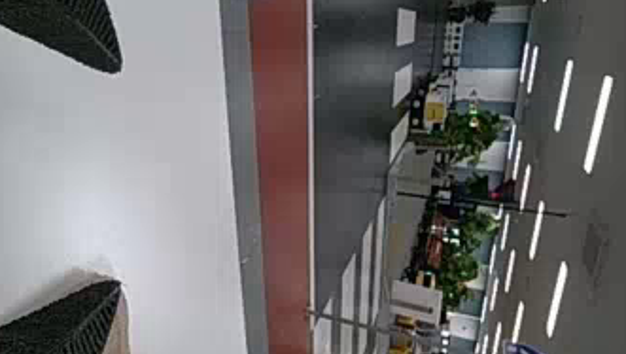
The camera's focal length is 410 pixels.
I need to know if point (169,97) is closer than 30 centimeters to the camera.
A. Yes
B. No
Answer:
B
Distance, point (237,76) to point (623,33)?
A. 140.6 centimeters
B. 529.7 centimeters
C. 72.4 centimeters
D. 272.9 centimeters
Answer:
B
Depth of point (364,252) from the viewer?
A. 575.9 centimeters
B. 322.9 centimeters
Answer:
A
